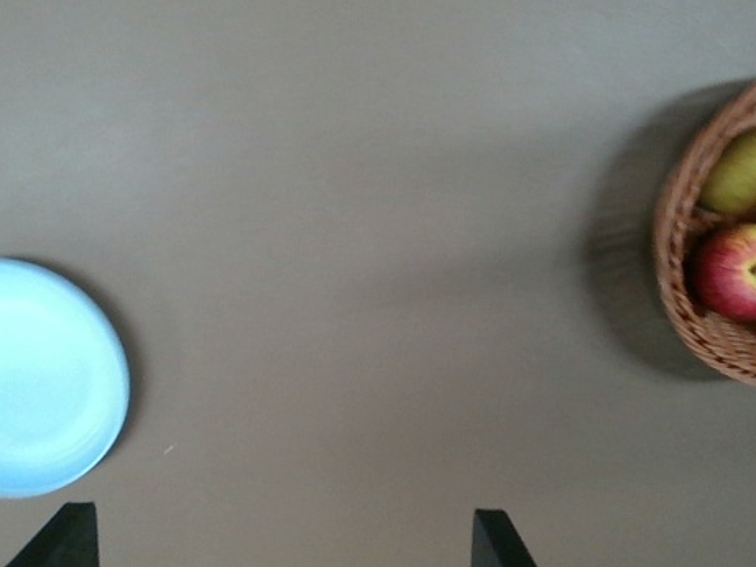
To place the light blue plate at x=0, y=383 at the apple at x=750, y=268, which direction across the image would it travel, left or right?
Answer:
Right
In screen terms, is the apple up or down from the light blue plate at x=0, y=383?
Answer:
Up
